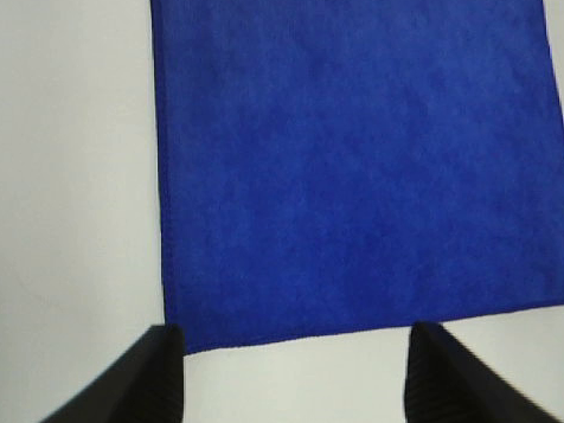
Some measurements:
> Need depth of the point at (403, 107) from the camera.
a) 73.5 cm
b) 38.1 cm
b) 38.1 cm
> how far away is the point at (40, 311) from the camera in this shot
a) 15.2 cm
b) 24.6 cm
b) 24.6 cm
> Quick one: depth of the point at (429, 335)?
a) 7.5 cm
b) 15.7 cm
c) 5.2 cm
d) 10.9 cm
d) 10.9 cm
